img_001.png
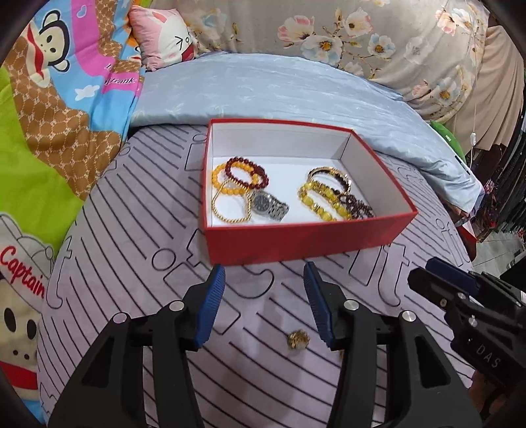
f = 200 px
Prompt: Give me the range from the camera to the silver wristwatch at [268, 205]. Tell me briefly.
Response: 8.9 inches.

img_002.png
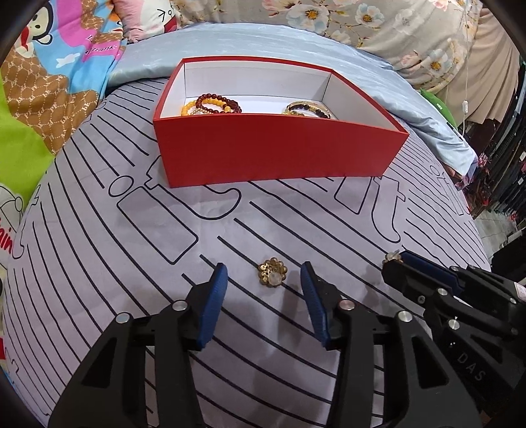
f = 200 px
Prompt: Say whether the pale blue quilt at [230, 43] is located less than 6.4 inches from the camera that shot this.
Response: Nope.

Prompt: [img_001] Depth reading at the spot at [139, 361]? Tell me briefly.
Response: It's about 2.1 inches away.

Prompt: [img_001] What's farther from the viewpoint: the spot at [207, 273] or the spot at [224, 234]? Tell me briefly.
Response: The spot at [207, 273] is further away.

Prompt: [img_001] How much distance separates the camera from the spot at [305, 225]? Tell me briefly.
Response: Approximately 5.9 inches.

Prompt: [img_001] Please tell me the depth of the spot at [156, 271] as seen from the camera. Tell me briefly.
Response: 6.7 inches or so.

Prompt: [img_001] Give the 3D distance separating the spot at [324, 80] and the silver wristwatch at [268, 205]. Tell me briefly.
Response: Straight line: 30.2 inches.

